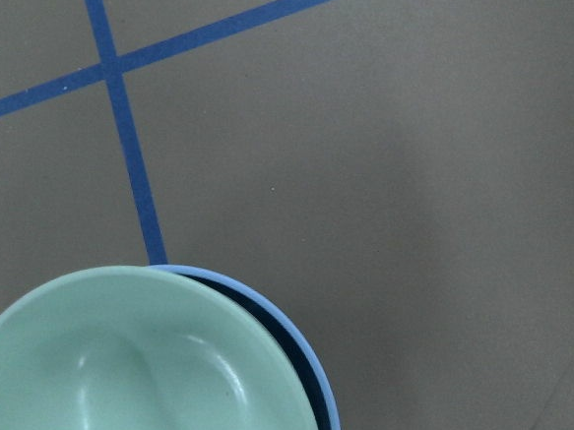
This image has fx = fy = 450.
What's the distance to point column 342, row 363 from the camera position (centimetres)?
22.1cm
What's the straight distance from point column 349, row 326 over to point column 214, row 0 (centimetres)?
18.4cm
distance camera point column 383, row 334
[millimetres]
220mm
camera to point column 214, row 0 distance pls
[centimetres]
24.2cm
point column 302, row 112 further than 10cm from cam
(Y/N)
Y
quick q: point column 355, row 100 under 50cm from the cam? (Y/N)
Y
